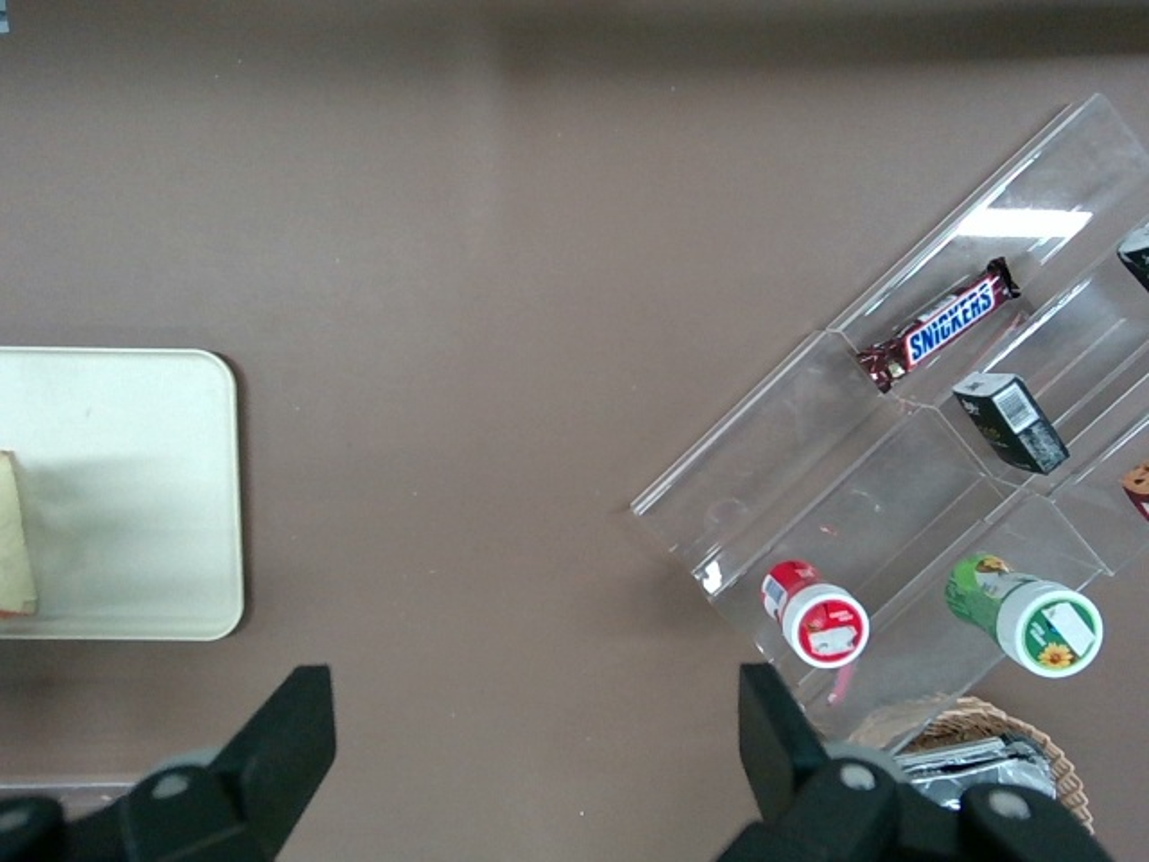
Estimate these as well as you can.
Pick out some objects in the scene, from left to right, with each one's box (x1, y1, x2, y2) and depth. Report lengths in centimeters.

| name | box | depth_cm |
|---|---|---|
| white bottle red label | [761, 560, 869, 668] | 43.9 |
| chocolate bar | [856, 259, 1022, 391] | 55.5 |
| small black box | [953, 374, 1070, 474] | 47.5 |

